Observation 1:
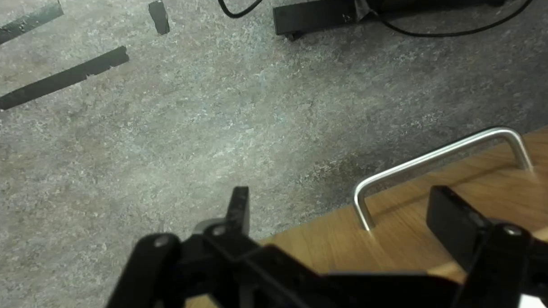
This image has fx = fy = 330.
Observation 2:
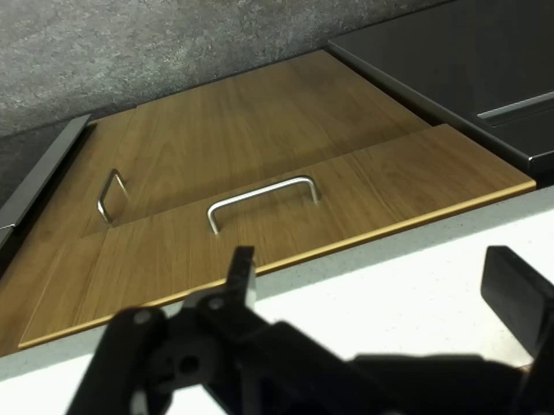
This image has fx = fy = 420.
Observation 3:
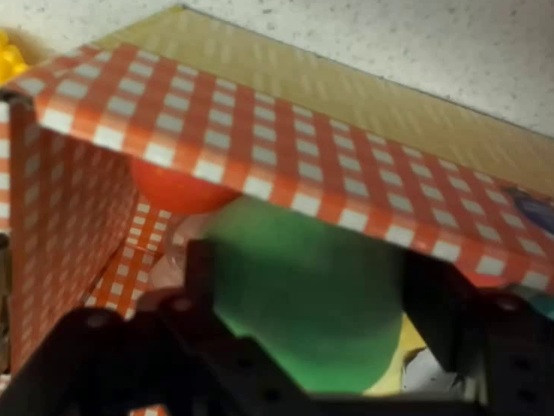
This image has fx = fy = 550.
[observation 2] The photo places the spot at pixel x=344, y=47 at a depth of 84.5 cm.
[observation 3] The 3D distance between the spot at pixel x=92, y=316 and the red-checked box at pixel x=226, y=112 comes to 5.6 cm.
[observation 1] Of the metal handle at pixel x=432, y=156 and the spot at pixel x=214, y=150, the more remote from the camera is the spot at pixel x=214, y=150.
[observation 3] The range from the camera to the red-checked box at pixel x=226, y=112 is 13.0 cm.
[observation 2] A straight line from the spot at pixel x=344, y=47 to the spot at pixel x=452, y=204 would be 58.2 cm long.
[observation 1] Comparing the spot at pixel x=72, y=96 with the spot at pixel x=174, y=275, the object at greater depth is the spot at pixel x=72, y=96.
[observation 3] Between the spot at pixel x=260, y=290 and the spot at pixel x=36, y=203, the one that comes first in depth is the spot at pixel x=36, y=203.
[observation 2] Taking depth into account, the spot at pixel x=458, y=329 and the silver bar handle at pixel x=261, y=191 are 21.4 cm apart.
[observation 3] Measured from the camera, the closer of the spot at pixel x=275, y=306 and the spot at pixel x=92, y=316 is the spot at pixel x=92, y=316.
